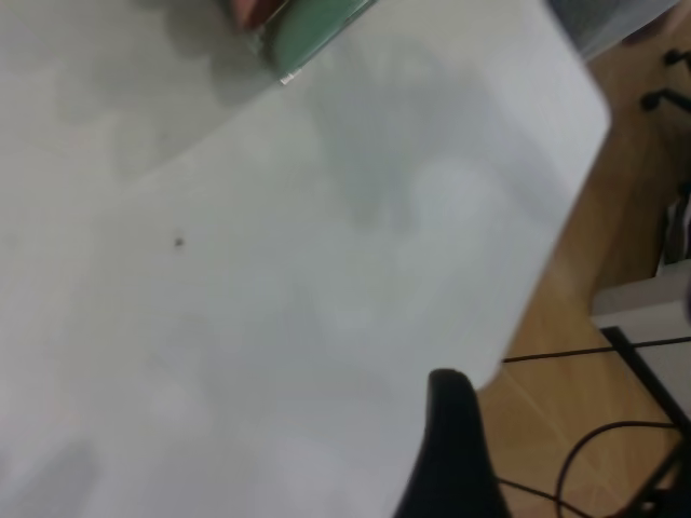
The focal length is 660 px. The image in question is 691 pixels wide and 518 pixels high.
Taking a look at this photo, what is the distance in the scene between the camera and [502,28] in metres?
0.669

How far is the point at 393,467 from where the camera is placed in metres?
0.457

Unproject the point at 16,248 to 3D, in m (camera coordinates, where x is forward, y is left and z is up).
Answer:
(0.336, 0.169, 0.009)

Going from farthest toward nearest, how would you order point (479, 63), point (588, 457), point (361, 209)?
point (588, 457) > point (479, 63) > point (361, 209)

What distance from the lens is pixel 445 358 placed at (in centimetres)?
50.9

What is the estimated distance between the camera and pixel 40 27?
1.208ft

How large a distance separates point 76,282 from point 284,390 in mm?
140

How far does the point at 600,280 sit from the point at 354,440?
2.098 metres

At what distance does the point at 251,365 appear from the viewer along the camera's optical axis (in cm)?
40.5

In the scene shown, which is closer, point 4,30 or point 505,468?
point 4,30

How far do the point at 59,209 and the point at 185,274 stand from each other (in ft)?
0.249

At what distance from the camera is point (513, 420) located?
194.6cm

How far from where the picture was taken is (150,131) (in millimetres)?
396

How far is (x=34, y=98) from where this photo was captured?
35.7 centimetres

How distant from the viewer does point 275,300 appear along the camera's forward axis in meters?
0.426

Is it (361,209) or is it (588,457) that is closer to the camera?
(361,209)

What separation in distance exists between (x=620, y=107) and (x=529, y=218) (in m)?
2.363

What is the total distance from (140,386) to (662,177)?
9.482ft

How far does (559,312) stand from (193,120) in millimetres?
1913

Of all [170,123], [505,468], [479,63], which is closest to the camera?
[170,123]

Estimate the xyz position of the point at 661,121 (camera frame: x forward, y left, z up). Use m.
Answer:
(2.938, -1.356, 0.642)

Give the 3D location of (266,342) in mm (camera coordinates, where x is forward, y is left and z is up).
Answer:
(415, 54, -48)

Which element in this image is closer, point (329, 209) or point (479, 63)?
point (329, 209)
